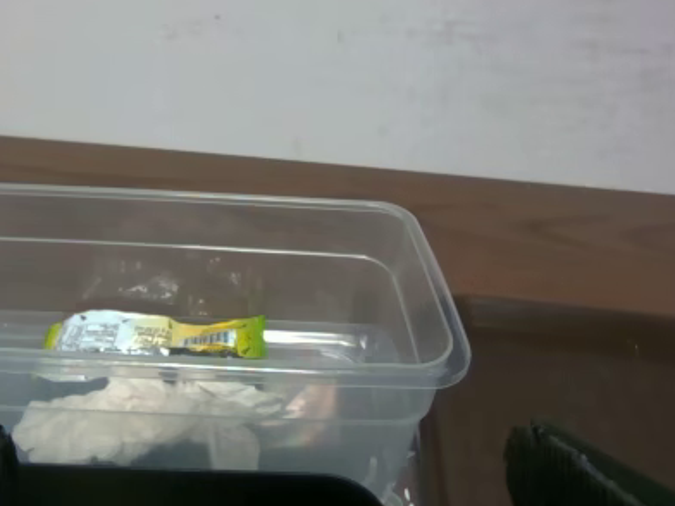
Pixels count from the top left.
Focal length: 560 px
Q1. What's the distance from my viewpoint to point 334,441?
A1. 247 millimeters

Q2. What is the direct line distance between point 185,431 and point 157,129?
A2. 439 millimeters

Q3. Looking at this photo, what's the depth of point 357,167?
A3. 615 millimeters

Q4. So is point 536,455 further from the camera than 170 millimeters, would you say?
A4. no

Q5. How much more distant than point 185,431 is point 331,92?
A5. 330 millimeters

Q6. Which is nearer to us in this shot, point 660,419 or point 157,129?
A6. point 660,419

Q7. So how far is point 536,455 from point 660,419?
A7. 304 millimeters

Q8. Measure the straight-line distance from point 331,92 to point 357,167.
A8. 87 millimeters

